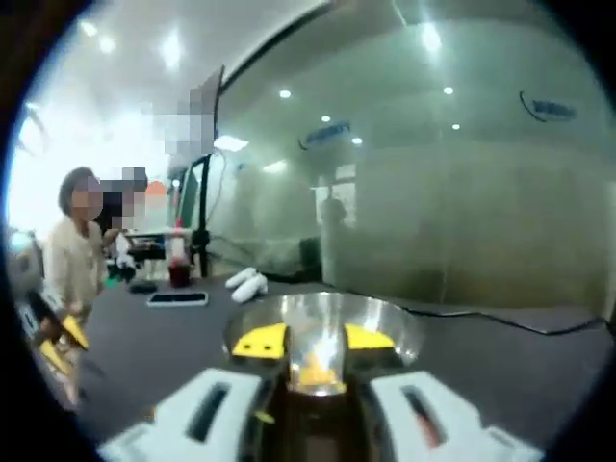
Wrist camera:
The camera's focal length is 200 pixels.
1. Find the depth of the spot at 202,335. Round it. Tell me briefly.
Depth: 28 cm.
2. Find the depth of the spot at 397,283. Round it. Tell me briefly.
Depth: 54 cm.
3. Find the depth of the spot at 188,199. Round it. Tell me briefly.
Depth: 71 cm.
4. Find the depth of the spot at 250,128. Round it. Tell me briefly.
Depth: 102 cm.
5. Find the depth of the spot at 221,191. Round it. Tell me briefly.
Depth: 127 cm.
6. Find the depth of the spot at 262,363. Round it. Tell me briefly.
Depth: 7 cm.
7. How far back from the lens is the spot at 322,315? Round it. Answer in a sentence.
That's 26 cm.
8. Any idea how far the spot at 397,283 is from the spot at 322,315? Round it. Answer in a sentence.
It's about 36 cm.
